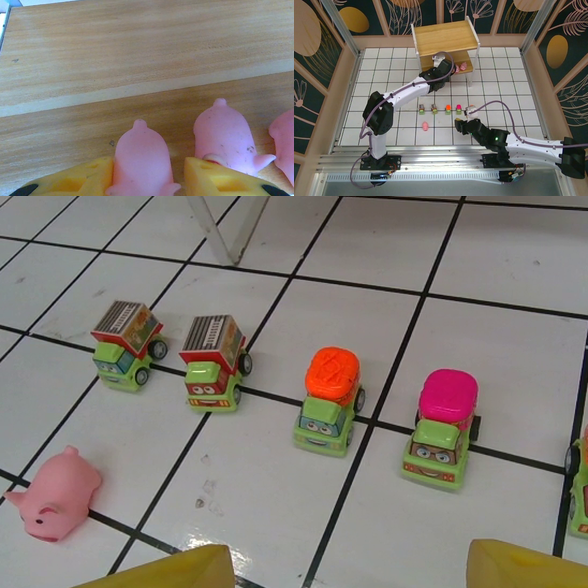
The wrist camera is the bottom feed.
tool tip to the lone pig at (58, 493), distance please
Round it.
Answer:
approximately 20 cm
